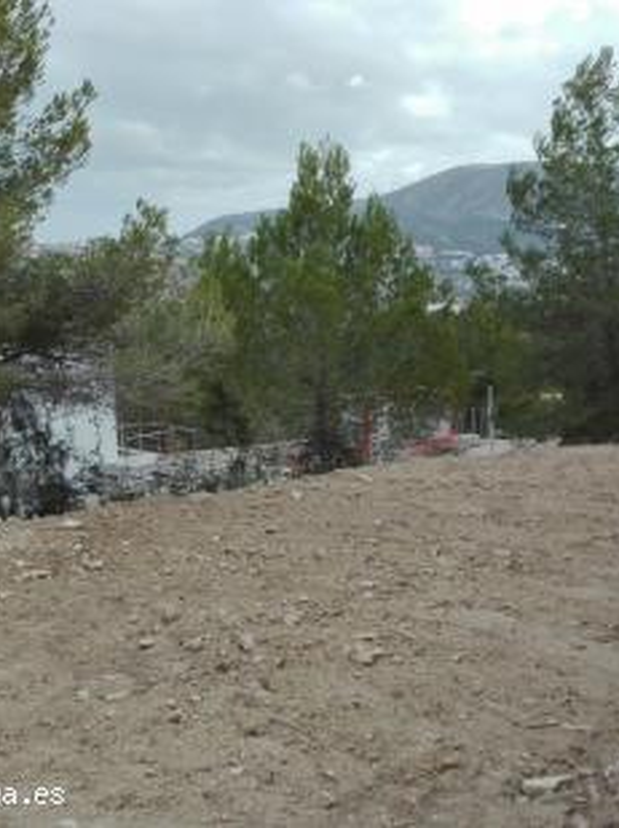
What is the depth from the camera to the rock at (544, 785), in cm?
270.9
